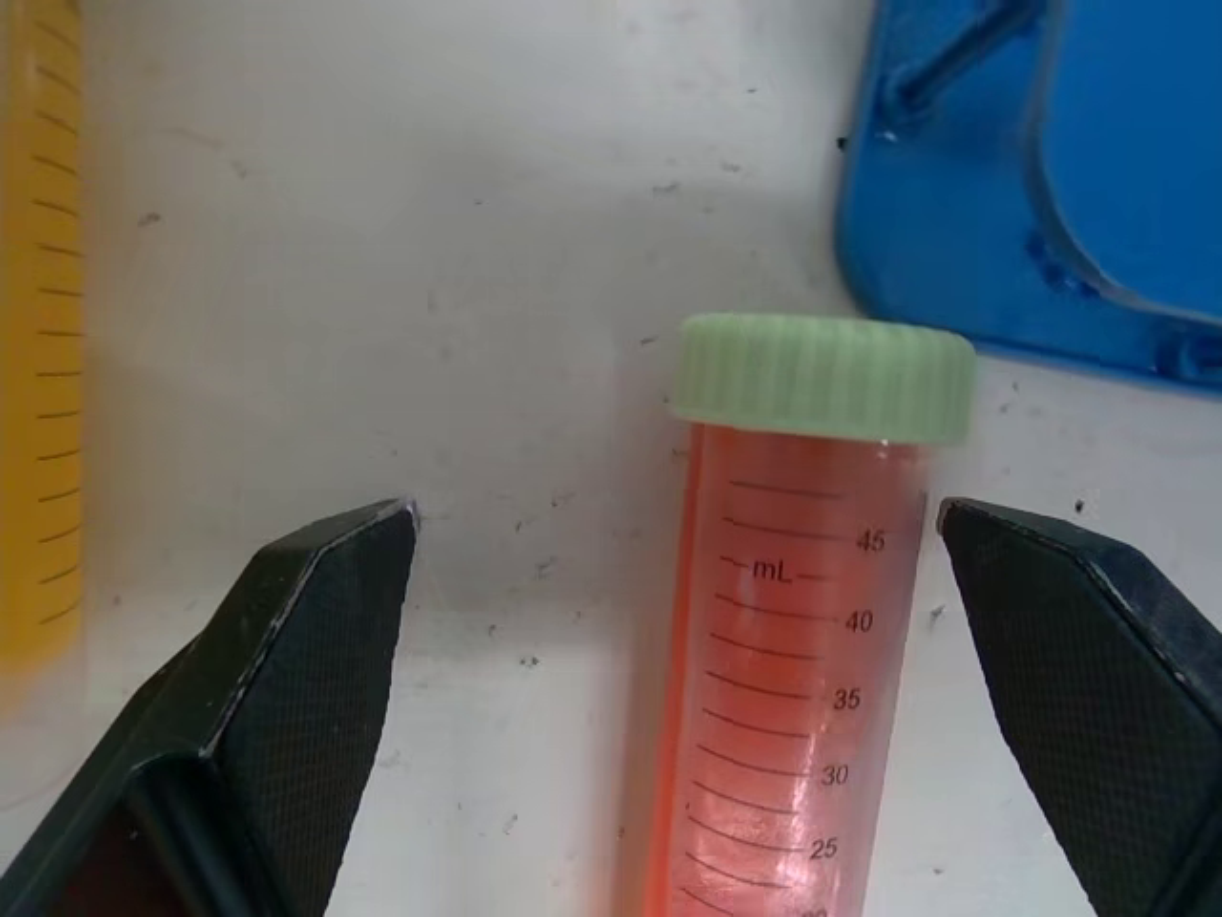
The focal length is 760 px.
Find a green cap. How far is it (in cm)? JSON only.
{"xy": [778, 373], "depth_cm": 8.7}
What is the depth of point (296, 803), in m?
0.066
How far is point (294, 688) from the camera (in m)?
0.067
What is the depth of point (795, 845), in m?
0.097
